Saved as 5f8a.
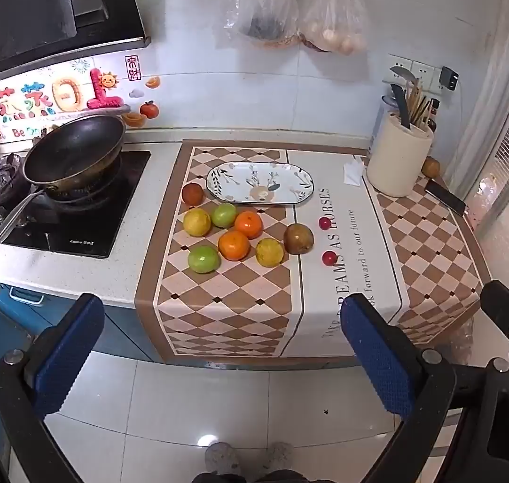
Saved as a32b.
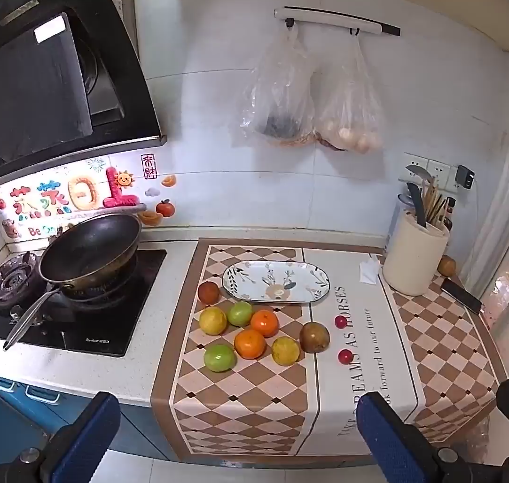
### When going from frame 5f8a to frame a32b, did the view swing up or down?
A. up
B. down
A. up

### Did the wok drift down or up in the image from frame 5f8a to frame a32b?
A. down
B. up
A. down

